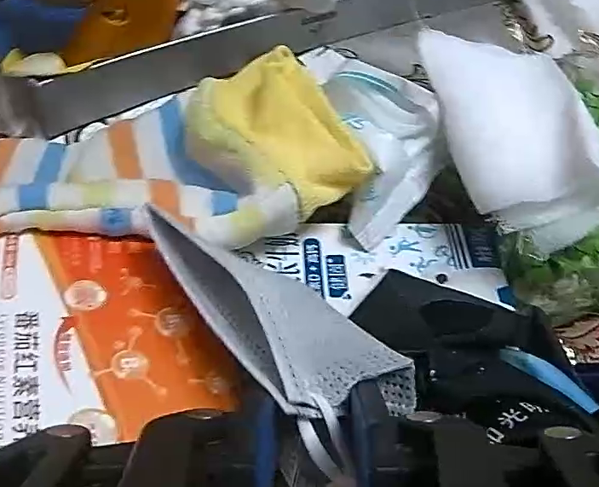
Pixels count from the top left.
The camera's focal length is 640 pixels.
Where along the depth axis is the striped sock near (33, 195), counting from the camera (centimetres)?
19.8 cm
Estimate the distance that separates the grey face mask near (280, 322) and the shallow grey tray near (375, 25). Report lengths in centimetres.
28.9 cm
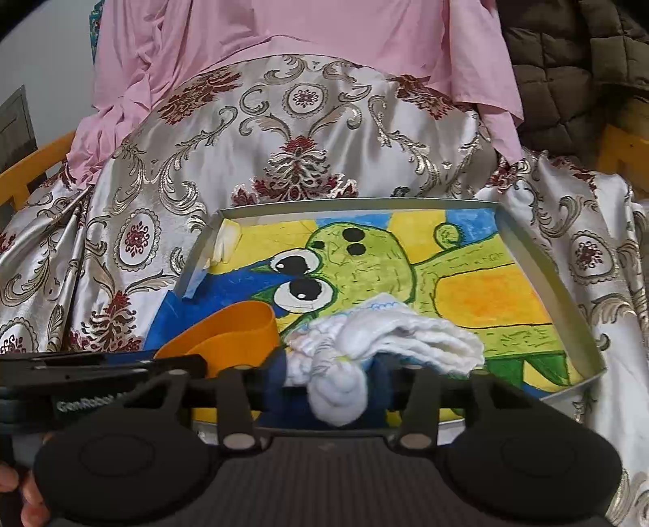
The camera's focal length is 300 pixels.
Where along the depth axis is the painted tray near (568, 300), counting from the camera (centimetres)?
21.1 cm
Estimate the distance that separates the spot at (491, 502) and the painted tray near (568, 300). Report lengths in centimetres.
25.9 cm
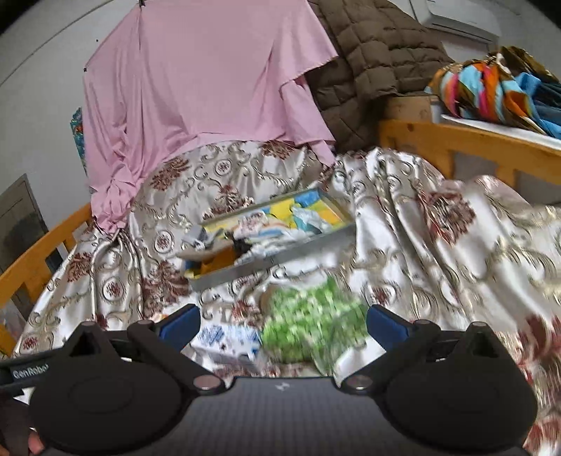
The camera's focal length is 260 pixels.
Where along the depth axis is the pink cloth near (207, 88), counting from the camera (centimetres)?
96.7 cm
Estimate the distance that separates the brown quilted jacket near (367, 59) and the spot at (106, 108). Report lengths in centimetres.
115.6 cm
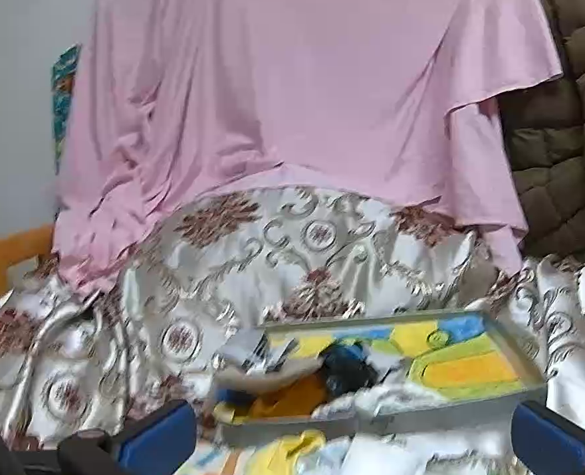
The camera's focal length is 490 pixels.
Where along the depth axis is the yellow sock near (282, 469), counting from the camera (centimetres)?
35.6 cm
Estimate the distance that separates the spot at (334, 454) and the pink sheet near (296, 57). Report lengths in centimetres.
103.0 cm
